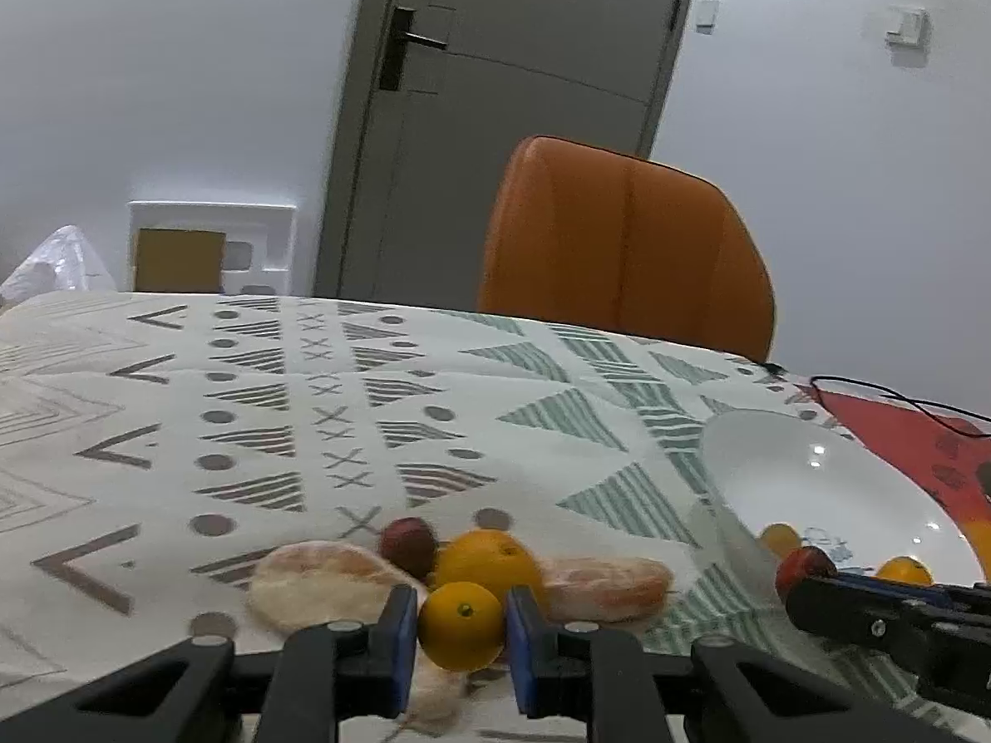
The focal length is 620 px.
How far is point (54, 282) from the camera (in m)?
1.226
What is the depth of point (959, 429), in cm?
63.7
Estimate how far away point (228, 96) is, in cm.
130.1
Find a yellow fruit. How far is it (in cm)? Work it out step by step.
Pixel: (463, 627)
Edges: (461, 582), (461, 671)
Span in pixels = 671 - 582 = 89 px
True span: about 2.0 cm
Depth = focal length * true span / span in pixels = 620 * 2.0 / 89 = 13.9 cm
